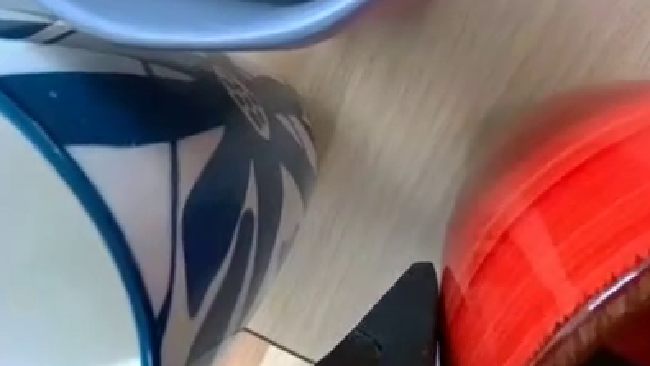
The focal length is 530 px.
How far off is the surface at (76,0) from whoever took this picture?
Roughly 7.3 centimeters.
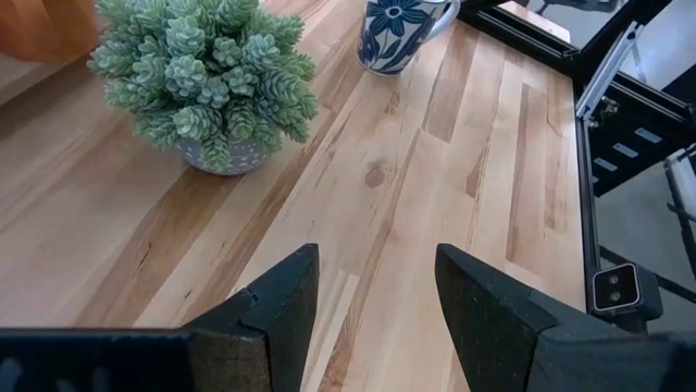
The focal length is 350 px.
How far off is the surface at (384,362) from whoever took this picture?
Roughly 26.8 centimeters.
